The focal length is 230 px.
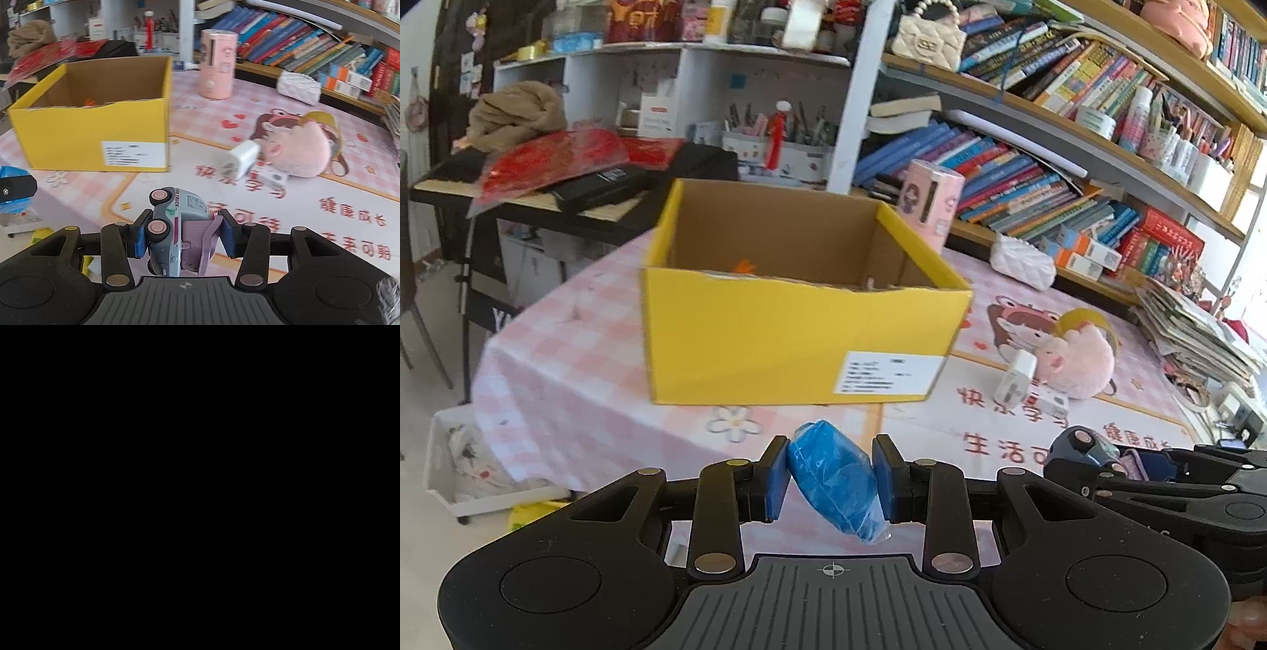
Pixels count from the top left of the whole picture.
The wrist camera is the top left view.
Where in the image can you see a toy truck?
[179,229]

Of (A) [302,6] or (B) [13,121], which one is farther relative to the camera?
(A) [302,6]

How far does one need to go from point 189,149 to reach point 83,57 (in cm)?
58.0

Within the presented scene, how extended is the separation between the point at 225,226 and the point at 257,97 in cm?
51.3

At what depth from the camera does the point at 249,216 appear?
0.915ft

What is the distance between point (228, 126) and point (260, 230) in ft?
1.184

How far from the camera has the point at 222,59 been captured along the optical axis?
0.465 metres

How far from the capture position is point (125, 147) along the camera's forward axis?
0.959 ft

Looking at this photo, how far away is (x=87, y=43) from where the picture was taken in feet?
2.434

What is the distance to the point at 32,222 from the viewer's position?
0.917 metres

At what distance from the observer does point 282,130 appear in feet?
1.473

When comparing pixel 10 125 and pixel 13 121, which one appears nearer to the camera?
pixel 13 121

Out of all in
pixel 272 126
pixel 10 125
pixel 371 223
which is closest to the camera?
pixel 371 223

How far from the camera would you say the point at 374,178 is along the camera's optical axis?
0.353 meters

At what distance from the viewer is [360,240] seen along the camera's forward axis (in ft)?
0.821

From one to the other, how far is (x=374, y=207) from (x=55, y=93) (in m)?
0.618

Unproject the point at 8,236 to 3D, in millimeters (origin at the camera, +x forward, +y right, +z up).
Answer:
(879, -1054, -423)

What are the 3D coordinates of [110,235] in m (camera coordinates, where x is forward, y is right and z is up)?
(0.083, -0.035, -0.030)
